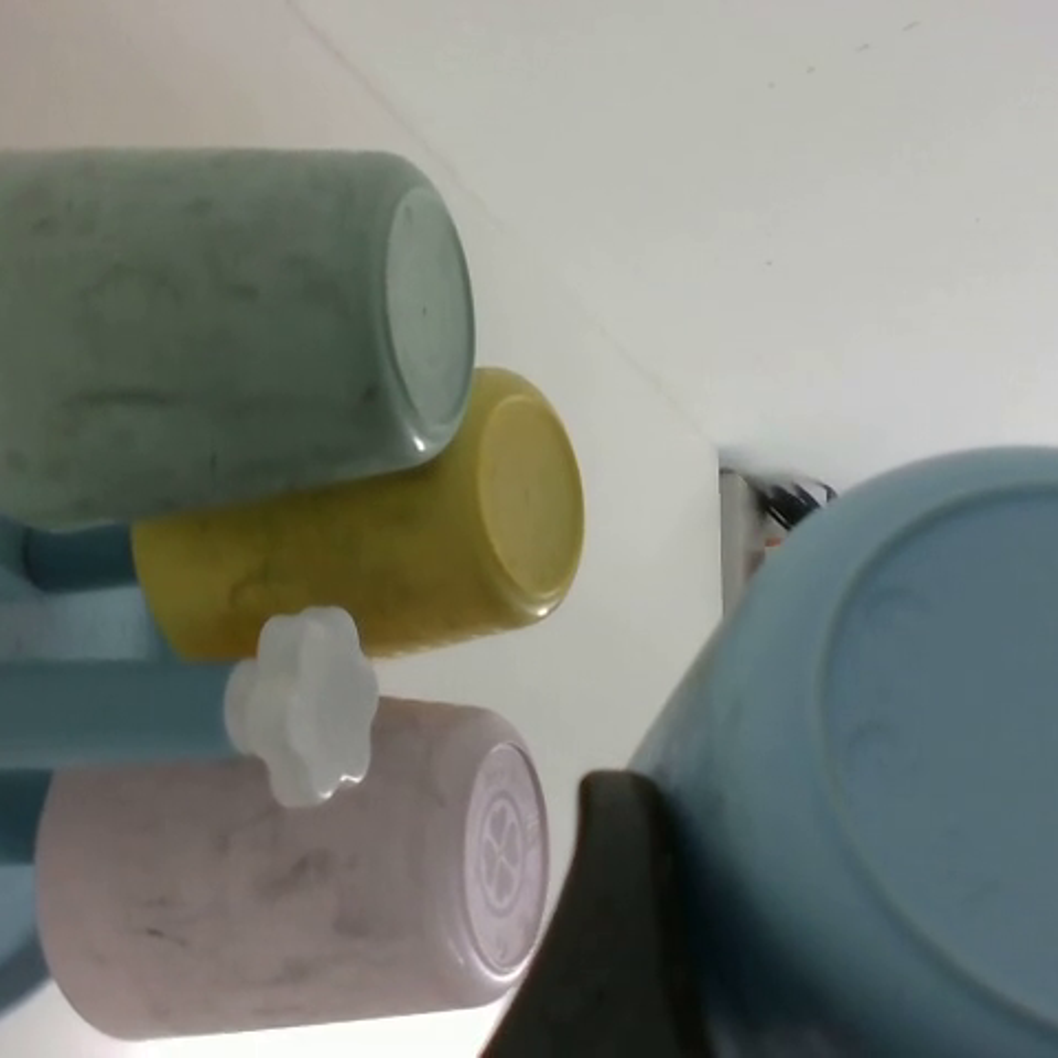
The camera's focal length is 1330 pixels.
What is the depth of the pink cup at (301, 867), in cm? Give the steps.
Actual size ≈ 10.5 cm
Edge pixels: (38, 897), (546, 840)
Size in pixels = √((546 − 38)² + (897 − 840)²) = 511 px
Distance = focal length × actual size ÷ size in pixels = 1330 × 10.5 ÷ 511 = 27.3 cm
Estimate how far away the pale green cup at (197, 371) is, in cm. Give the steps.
Actual size ≈ 6.6 cm
Edge pixels: (189, 151), (202, 507)
Size in pixels = √((202 − 189)² + (507 − 151)²) = 356 px
Distance = focal length × actual size ÷ size in pixels = 1330 × 6.6 ÷ 356 = 24.7 cm
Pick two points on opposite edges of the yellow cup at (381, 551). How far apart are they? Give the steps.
Actual size ≈ 10.1 cm
Edge pixels: (175, 646), (576, 463)
Size in pixels = √((576 − 175)² + (646 − 463)²) = 441 px
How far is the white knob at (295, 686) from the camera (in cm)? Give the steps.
Actual size ≈ 3.0 cm
Edge pixels: (269, 622), (337, 787)
Size in pixels = √((337 − 269)² + (787 − 622)²) = 178 px
Distance = focal length × actual size ÷ size in pixels = 1330 × 3.0 ÷ 178 = 22.4 cm
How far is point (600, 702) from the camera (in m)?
0.78
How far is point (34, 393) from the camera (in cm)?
23.6
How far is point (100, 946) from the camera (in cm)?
26.7
